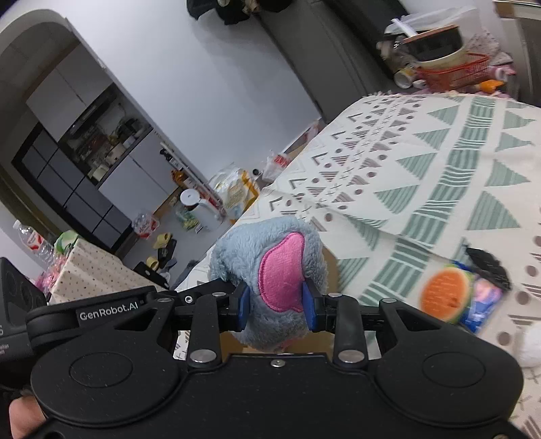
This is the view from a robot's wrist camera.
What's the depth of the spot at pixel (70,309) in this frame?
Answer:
Approximately 8.5 cm.
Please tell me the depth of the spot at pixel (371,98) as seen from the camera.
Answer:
Maybe 63.1 cm.
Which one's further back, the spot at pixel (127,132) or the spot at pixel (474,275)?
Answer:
The spot at pixel (127,132) is deeper.
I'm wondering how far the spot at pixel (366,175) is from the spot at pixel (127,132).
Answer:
About 258.5 cm, straight-line.
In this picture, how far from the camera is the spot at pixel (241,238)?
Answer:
The spot at pixel (241,238) sits about 13.9 cm away.
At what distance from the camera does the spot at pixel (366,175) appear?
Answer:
I'd estimate 44.1 cm.
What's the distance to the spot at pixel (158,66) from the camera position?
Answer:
Its depth is about 105.1 cm.
